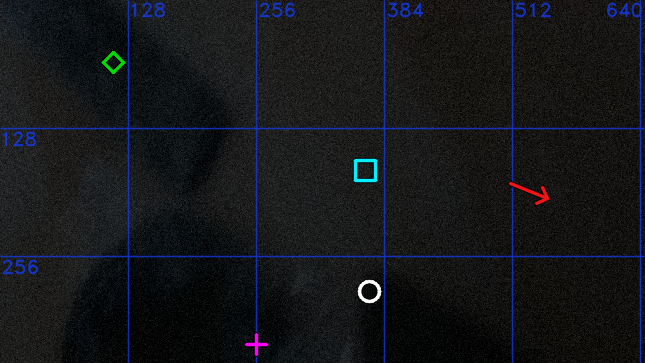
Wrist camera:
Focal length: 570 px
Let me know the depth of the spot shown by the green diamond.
12.4 cm.
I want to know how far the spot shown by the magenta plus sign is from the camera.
10.1 cm.
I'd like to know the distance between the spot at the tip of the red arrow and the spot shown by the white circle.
3.1 cm.
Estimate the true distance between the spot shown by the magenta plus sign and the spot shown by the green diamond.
7.0 cm.
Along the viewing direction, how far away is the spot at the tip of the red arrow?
7.7 cm.
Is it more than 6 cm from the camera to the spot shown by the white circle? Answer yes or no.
Yes.
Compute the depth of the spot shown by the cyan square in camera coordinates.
9.2 cm.
